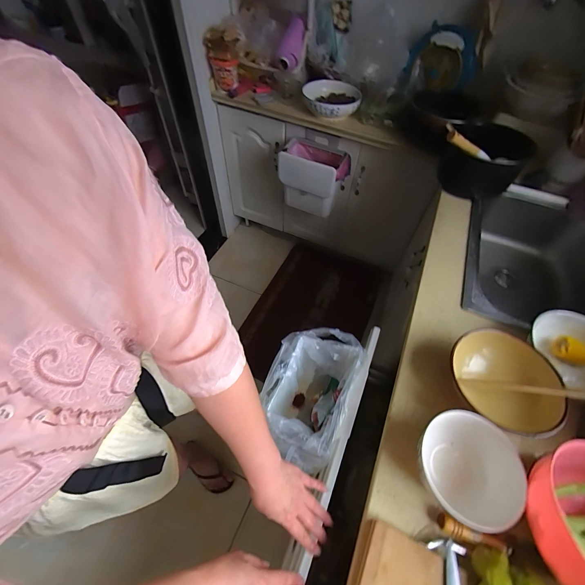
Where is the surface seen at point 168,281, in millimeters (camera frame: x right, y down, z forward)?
(-106, -9, 245)

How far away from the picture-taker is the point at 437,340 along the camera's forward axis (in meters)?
0.586

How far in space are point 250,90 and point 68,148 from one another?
1212 millimetres

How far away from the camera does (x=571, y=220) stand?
82.3 cm

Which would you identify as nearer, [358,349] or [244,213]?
[358,349]

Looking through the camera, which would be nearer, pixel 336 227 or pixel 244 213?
pixel 336 227

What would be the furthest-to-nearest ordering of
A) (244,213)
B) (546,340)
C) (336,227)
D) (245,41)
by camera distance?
1. (244,213)
2. (336,227)
3. (245,41)
4. (546,340)

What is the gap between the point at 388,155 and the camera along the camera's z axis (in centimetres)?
105.2

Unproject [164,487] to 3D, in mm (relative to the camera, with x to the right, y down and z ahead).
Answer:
(-271, 412, 604)

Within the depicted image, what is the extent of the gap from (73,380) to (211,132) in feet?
4.328

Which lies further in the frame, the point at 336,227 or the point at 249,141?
the point at 336,227

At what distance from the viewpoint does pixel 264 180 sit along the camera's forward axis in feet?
4.629

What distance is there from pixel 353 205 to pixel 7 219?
4.165 ft

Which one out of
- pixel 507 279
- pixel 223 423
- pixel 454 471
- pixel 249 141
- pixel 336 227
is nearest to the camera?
pixel 223 423

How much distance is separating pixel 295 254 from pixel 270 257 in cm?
15.8

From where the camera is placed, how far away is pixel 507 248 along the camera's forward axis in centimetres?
94.7

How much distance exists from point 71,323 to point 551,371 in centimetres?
66.8

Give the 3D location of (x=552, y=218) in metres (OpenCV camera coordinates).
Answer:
(0.767, -0.218, 0.846)

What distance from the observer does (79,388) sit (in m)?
0.231

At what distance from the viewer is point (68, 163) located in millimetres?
160

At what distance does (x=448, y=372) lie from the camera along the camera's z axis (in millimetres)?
524

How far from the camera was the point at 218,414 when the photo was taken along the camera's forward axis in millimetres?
363

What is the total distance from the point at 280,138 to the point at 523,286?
104.8cm
